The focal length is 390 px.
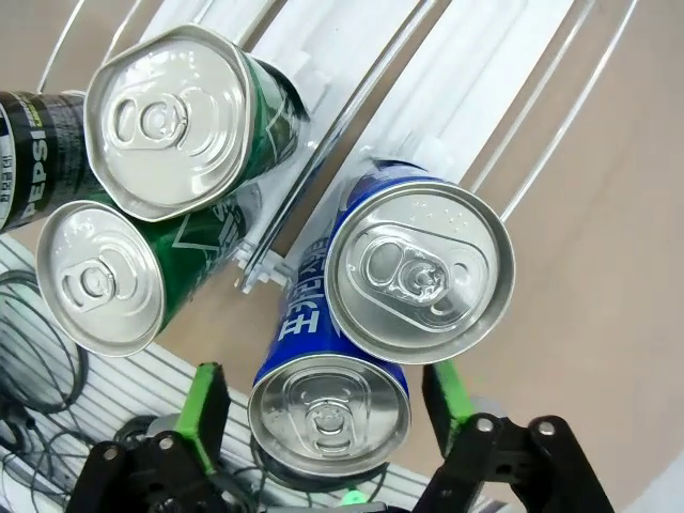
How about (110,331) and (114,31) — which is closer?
(110,331)

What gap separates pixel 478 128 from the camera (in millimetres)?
211

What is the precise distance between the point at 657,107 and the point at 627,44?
0.174 feet

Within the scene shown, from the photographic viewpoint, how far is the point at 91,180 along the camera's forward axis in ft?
0.46

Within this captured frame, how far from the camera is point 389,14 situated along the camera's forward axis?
0.19 metres

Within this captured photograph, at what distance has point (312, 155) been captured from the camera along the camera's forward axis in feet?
0.71

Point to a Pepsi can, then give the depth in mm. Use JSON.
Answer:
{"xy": [32, 156], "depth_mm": 98}

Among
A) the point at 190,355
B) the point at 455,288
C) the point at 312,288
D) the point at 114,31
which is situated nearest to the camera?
the point at 455,288

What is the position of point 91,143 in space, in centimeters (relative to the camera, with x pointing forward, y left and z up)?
(8.5, 6.7, 3.2)

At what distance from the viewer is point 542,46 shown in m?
0.19

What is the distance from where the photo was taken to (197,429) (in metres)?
0.10

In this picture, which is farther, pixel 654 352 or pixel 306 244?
pixel 654 352

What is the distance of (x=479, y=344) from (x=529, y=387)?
0.07 m

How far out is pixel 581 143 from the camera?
0.716 feet

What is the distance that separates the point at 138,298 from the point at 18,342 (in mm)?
550

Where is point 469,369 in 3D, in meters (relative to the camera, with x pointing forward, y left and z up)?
(0.271, -0.094, -0.077)

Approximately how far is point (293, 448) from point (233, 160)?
0.303 feet

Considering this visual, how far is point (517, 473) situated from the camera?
0.299ft
